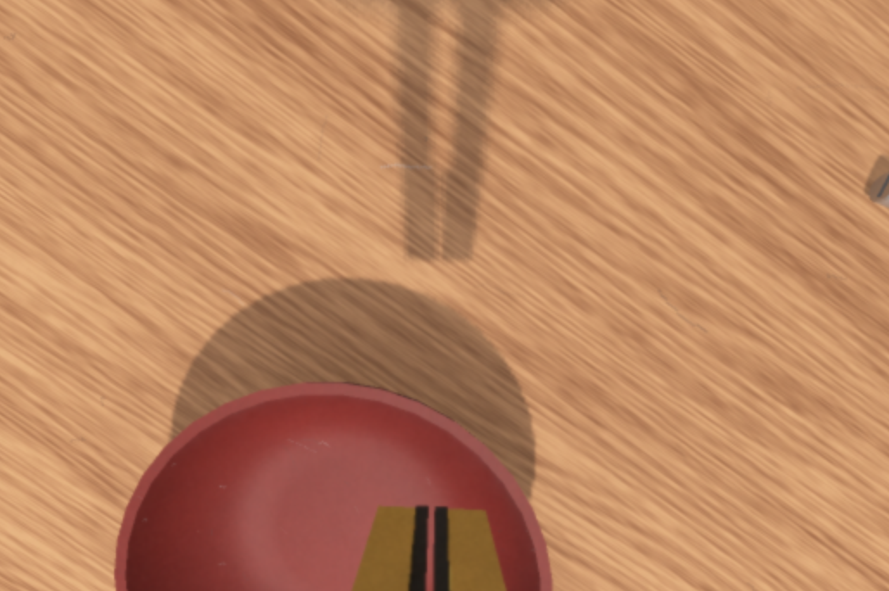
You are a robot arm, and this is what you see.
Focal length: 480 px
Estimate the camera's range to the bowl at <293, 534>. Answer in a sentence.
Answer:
The bowl appears at a camera distance of 15 centimeters.
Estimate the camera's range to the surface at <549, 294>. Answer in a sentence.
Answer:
The surface at <549, 294> appears at a camera distance of 14 centimeters.
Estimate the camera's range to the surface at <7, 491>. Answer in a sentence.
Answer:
The surface at <7, 491> appears at a camera distance of 16 centimeters.
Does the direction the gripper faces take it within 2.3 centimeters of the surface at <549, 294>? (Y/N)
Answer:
N.
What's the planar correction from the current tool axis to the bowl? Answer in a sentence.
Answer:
The lateral and vertical move bringing the gripper in line with the bowl is 4 centimeters to the left and 5 centimeters down.
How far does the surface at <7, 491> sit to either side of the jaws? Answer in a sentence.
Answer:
In the left-right direction, the surface at <7, 491> is displaced from the claw by 14 centimeters to the left.
